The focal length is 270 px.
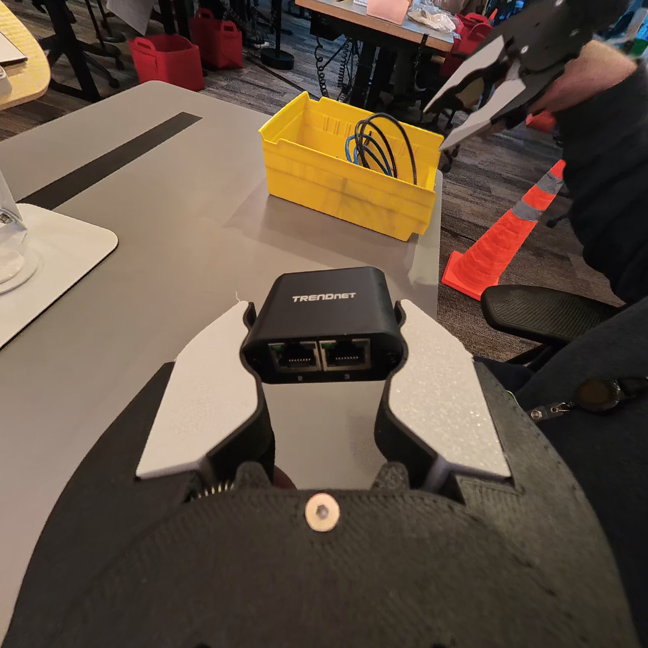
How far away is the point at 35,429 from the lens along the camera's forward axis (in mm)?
242

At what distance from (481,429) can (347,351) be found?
4.3 cm

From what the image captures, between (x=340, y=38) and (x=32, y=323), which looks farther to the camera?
(x=340, y=38)

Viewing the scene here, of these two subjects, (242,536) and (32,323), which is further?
(32,323)

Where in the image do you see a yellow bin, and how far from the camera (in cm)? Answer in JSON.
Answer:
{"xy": [336, 189], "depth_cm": 43.9}

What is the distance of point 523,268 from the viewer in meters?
1.727

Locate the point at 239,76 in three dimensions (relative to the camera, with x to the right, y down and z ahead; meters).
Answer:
(-0.820, -2.400, 2.635)

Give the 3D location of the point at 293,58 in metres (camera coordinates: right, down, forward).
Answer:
(-0.340, -2.956, 3.024)

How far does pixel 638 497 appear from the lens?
0.185 meters

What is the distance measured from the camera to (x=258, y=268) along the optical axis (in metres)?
0.391

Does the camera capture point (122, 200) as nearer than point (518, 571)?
No

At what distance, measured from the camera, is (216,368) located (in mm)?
85

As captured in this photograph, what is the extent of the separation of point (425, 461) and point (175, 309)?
1.124 feet

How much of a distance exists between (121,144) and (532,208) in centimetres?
142.5

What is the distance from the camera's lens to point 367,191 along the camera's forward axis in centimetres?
42.5

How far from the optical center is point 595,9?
259 mm

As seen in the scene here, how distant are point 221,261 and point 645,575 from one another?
48.0 centimetres

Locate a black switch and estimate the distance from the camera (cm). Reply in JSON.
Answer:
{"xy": [324, 315], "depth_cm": 9.5}

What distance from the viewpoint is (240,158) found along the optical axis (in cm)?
54.6
